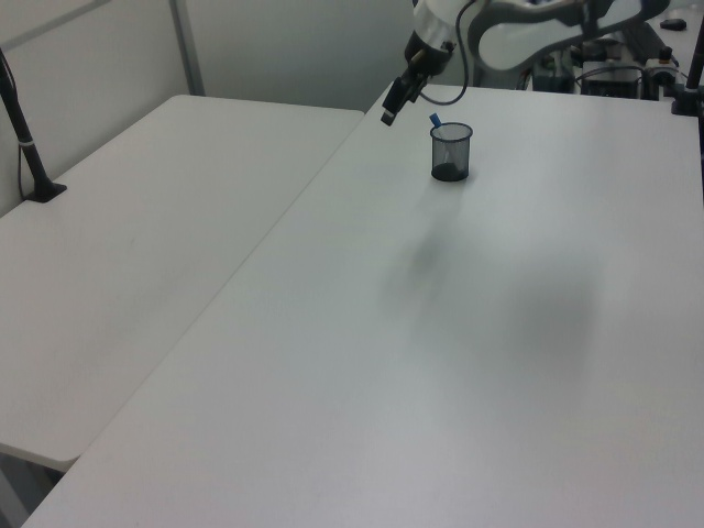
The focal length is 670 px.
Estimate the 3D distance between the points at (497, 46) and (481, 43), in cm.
2.4
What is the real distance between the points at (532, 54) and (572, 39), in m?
0.054
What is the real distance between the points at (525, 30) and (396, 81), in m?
0.251
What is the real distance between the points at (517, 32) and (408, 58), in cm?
23.4
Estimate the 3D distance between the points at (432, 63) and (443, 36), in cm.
5.6
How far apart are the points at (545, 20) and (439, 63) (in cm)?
22.6
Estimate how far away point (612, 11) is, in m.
0.856
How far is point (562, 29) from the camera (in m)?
0.884
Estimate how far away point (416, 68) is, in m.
1.090
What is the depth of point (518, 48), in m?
0.909
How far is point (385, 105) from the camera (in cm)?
112.2
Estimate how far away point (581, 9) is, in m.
0.864
